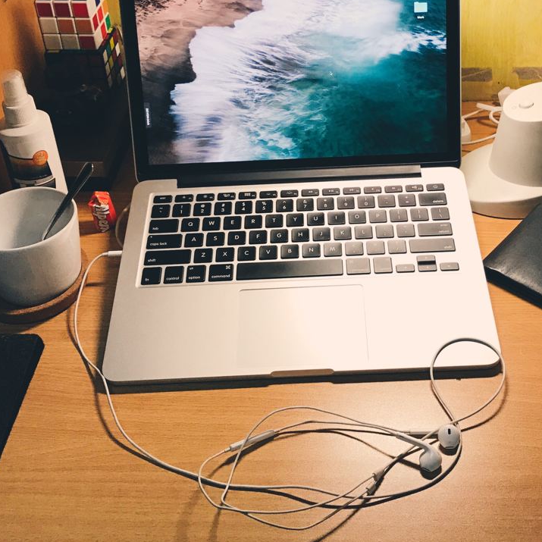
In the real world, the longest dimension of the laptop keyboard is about 0.26 metres.
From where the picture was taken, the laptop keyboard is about 1.05 metres away.
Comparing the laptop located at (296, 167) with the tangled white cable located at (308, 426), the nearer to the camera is the tangled white cable.
